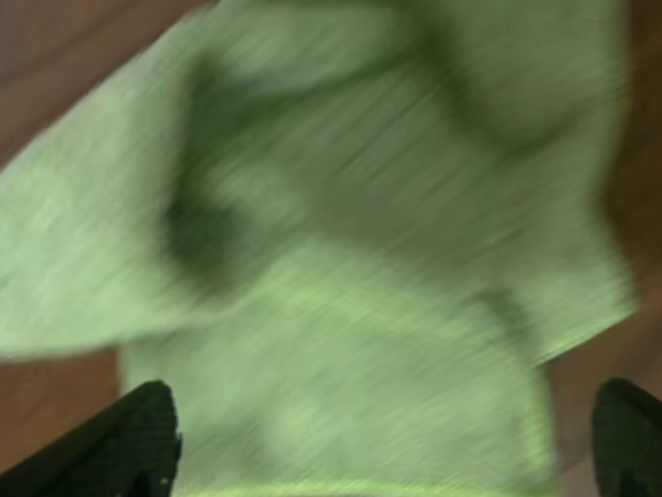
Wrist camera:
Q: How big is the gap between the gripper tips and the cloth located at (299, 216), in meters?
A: 0.082 m
